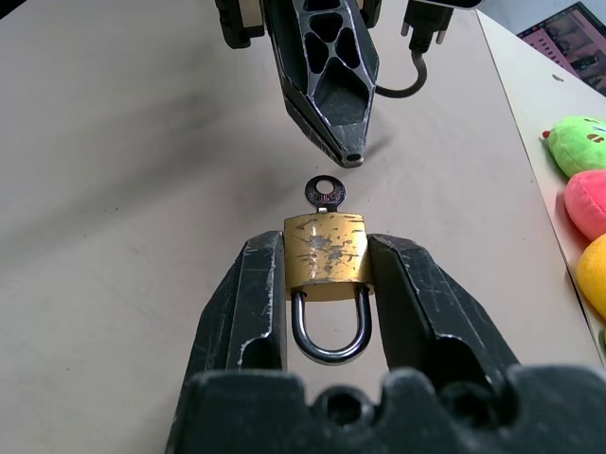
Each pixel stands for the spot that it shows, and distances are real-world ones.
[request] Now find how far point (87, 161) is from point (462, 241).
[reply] My estimate is 22.9 cm.
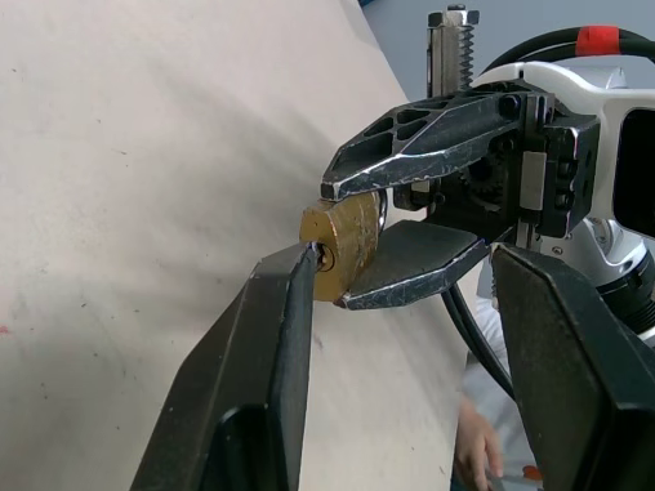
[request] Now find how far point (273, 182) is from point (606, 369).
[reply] My estimate is 20.2 cm.
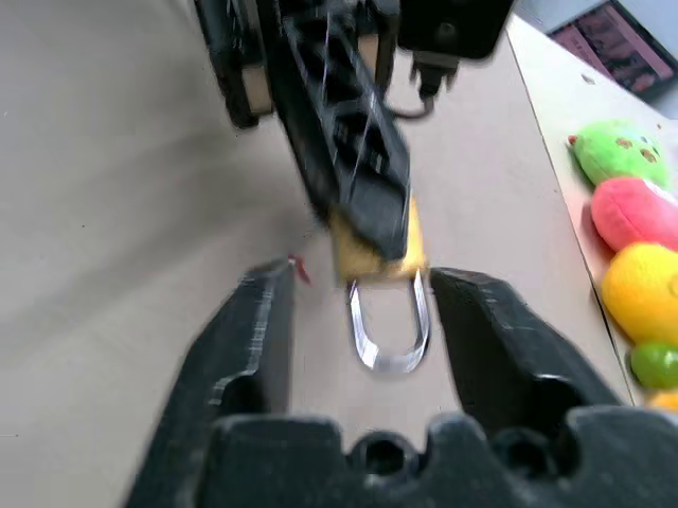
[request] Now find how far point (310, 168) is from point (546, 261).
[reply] My estimate is 24.5 cm.
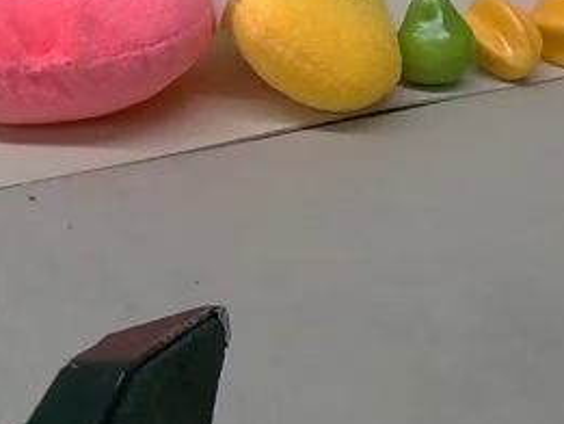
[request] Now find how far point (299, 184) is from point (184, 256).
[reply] My estimate is 5.0 cm.
